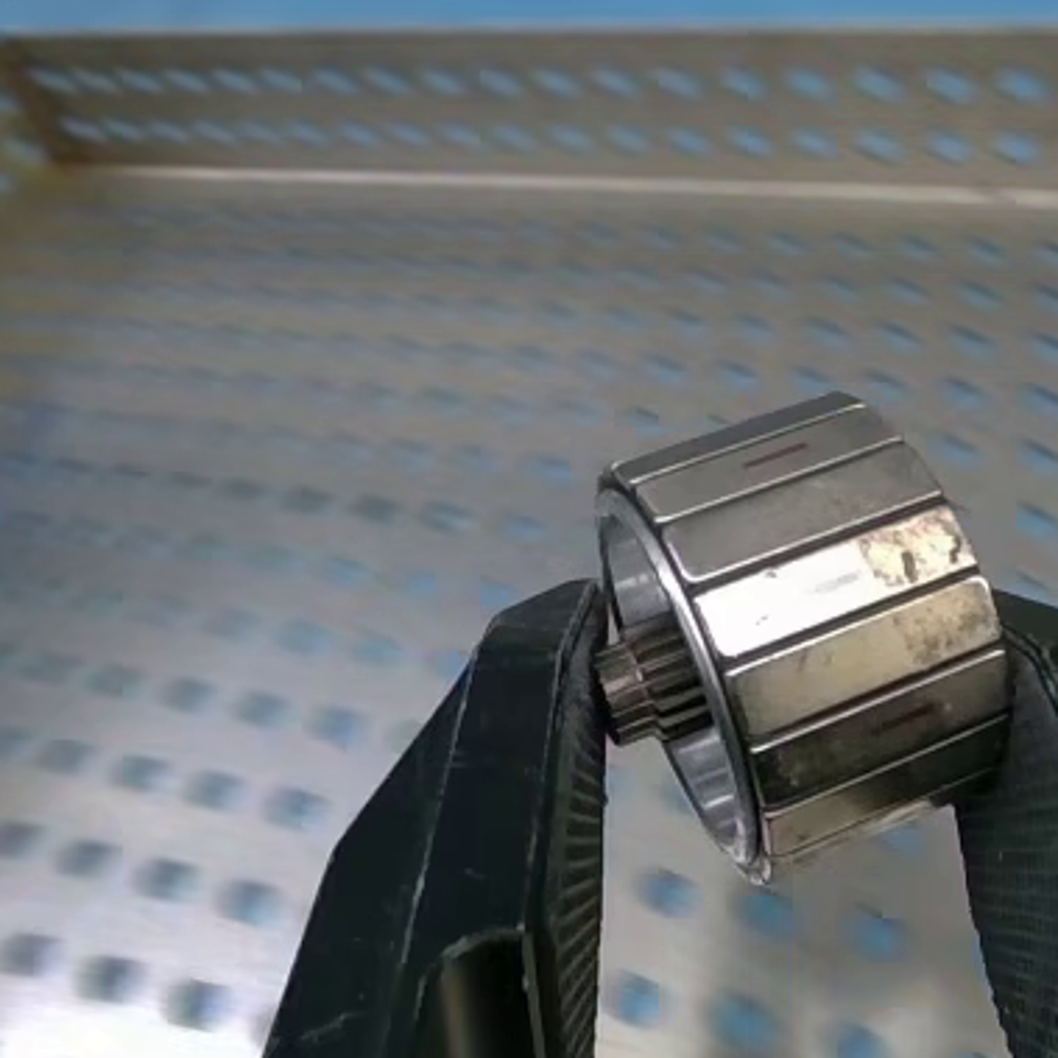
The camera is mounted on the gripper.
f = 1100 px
Prompt: Give me the width of the roller, please. I need it in cm.
Response: 3.1 cm wide.

Prompt: Range to the roller? I need it in cm.
Response: Around 8.0 cm.

